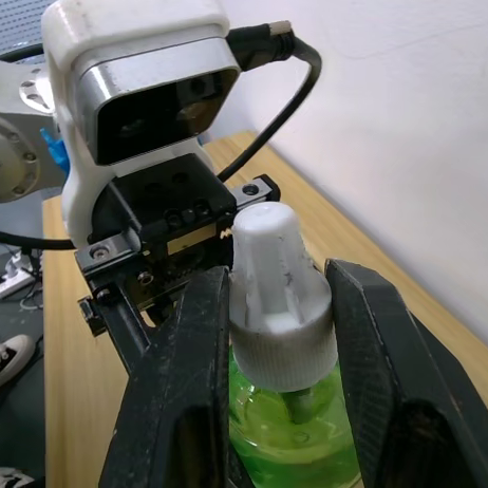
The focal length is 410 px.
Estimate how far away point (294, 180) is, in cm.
47.9
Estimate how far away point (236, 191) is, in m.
0.155
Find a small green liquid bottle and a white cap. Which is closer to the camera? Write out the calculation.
Small green liquid bottle: at (284, 453), depth: about 11.3 cm
White cap: at (282, 335), depth: about 8.9 cm
Comparison: 8.9 < 11.3
Closer: white cap
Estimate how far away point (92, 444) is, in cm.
28.6
